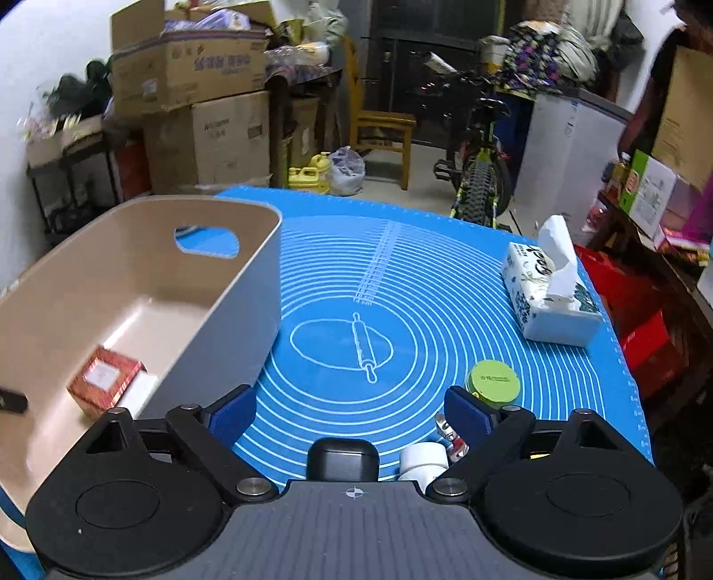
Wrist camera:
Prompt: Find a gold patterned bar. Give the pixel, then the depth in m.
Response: no gold patterned bar in this image

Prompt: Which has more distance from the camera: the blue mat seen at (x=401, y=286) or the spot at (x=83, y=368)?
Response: the blue mat seen at (x=401, y=286)

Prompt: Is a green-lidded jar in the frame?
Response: yes

